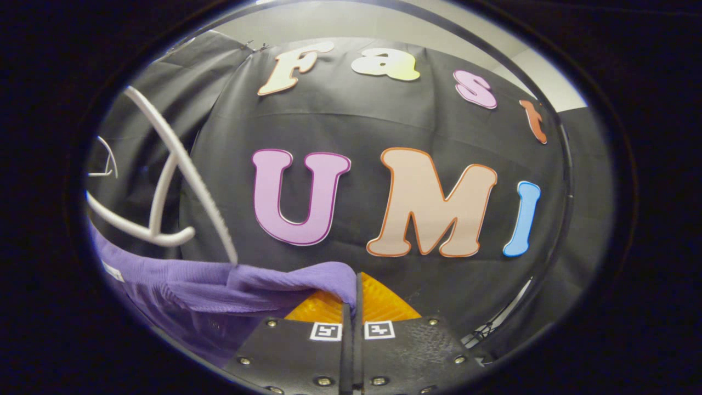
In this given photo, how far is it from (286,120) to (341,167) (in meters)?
0.26

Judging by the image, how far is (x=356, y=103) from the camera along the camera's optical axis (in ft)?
1.44

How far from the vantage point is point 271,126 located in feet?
1.56

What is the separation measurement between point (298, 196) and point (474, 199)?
49.9cm

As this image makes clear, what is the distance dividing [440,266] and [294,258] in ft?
1.41

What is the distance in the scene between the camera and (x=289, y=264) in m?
0.47

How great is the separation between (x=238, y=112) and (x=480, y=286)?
115.7cm

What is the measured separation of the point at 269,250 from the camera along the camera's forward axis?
47.5 centimetres

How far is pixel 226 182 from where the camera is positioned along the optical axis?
1.576ft

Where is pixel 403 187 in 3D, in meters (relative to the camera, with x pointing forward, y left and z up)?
(0.408, -0.123, 0.039)

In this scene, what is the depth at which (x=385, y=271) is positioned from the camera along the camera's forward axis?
0.44 metres

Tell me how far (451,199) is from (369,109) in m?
0.36

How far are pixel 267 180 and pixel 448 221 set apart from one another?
1.775ft

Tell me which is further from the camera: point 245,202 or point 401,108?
point 245,202

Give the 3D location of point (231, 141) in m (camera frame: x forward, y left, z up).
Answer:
(0.485, 0.441, 0.248)

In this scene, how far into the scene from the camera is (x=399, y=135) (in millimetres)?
420

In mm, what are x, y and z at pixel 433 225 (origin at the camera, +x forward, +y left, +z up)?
(418, -211, -72)

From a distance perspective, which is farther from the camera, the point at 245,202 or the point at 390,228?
the point at 245,202

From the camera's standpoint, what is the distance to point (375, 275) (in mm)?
443

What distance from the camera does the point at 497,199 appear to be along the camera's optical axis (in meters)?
0.40

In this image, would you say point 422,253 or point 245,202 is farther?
point 245,202
